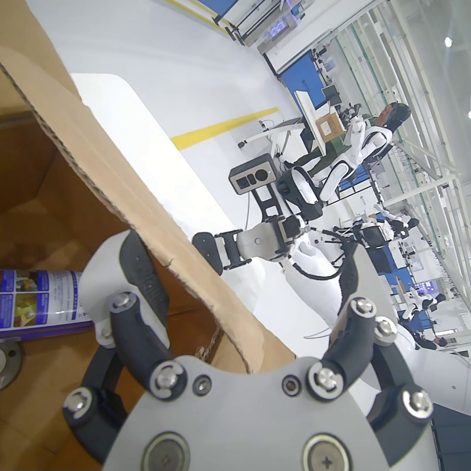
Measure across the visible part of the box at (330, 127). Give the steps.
Physical span ≈ 25.3 cm
Endpoints: (324, 115), (335, 137)
Apparent span = √((335 - 324)² + (137 - 115)²) = 25 px
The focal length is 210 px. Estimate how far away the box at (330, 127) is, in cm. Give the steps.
Distance from the camera = focal length · physical span / apparent span = 210 · 25.3 / 25 = 212.5 cm
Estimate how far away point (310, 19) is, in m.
4.47
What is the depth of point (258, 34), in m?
4.10
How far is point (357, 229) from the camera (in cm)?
377.9
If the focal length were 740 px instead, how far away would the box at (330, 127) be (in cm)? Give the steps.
Distance from the camera = focal length · physical span / apparent span = 740 · 25.3 / 25 = 748.9 cm
